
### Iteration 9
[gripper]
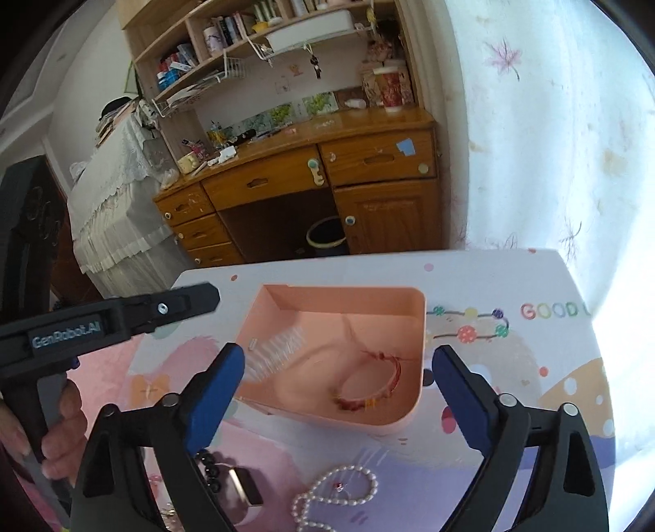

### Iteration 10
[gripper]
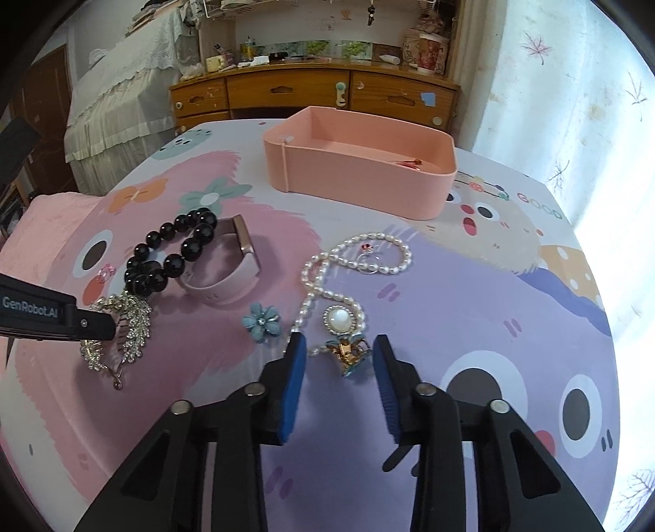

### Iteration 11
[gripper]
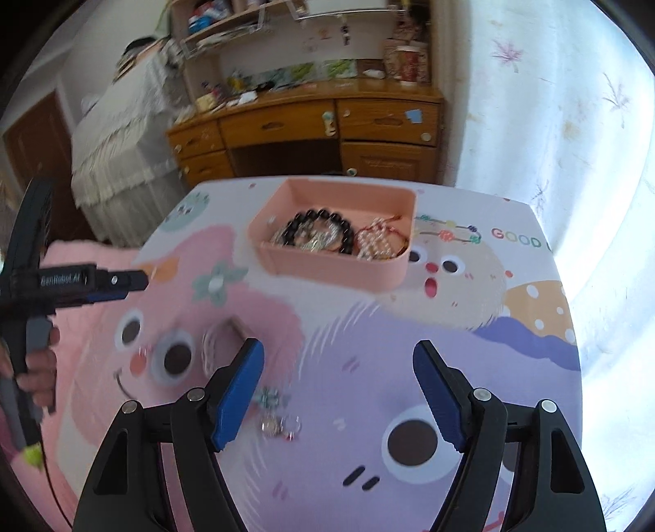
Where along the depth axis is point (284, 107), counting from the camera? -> 71.5 centimetres
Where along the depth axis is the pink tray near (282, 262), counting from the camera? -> 26.0 centimetres
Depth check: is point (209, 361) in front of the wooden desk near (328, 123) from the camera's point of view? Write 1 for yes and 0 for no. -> 1
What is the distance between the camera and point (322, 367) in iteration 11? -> 21.3 centimetres
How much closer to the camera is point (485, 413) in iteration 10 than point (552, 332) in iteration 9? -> 12.7 centimetres
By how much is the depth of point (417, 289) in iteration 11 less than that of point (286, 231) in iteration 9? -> 113.8 centimetres
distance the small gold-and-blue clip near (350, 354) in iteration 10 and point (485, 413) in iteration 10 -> 7.3 centimetres
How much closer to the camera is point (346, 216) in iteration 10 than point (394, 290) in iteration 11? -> 5.2 centimetres
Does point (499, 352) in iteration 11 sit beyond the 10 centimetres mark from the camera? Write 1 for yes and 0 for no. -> 1
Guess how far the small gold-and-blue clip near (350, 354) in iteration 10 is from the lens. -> 12.3 centimetres
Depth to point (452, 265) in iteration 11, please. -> 26.6 centimetres
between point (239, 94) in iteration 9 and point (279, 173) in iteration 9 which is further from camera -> point (239, 94) in iteration 9
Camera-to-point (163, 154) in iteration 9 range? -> 96.2 centimetres
